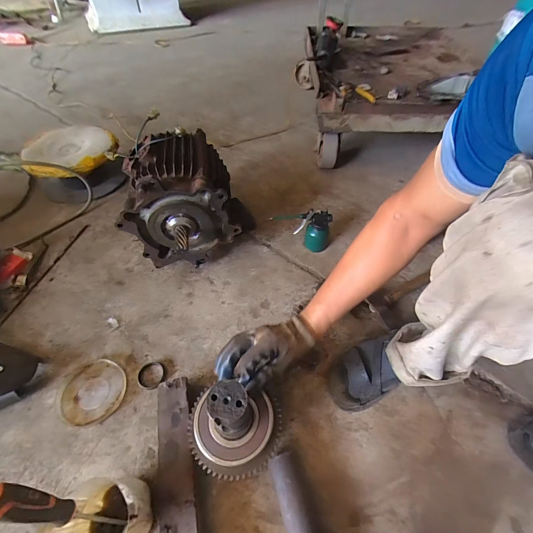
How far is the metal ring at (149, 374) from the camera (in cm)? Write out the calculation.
Edges: (151, 362), (151, 390)
Real size: about 5.5 cm
Size in the image = 390 - 362 = 28 px
Focal length: about 280 px
Distance = focal length * real size / size in the image = 280 * 5.5 / 28 = 55.0 cm
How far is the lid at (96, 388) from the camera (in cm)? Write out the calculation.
Edges: (59, 392), (126, 392)
Real size: about 12.6 cm
Size in the image = 126 - 59 = 67 px
Distance = focal length * real size / size in the image = 280 * 12.6 / 67 = 52.7 cm
